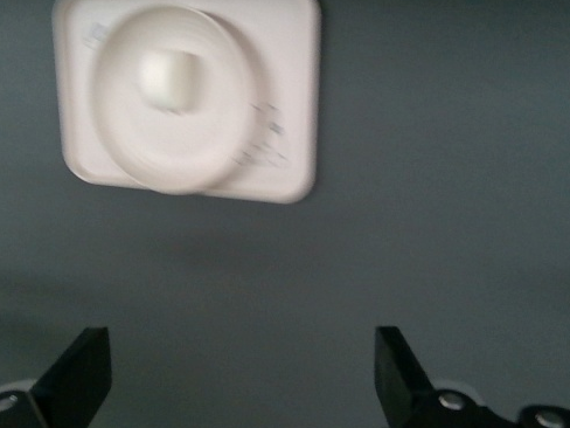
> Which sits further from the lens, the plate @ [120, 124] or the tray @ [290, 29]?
The plate
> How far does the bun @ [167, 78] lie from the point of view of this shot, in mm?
475mm
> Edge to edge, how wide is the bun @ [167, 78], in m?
0.060m
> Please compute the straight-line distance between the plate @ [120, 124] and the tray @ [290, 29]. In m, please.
0.222m
